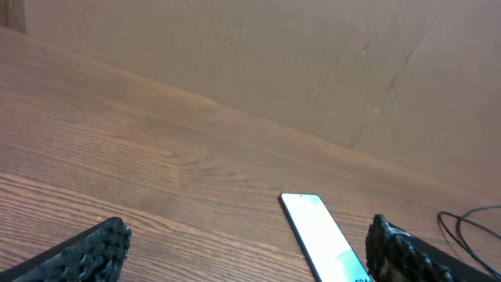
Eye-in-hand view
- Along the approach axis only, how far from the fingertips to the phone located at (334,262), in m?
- 0.144 m
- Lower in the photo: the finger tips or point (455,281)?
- Point (455,281)
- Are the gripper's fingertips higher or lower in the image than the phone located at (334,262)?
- Higher
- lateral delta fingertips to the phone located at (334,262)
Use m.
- Right 0.104 m
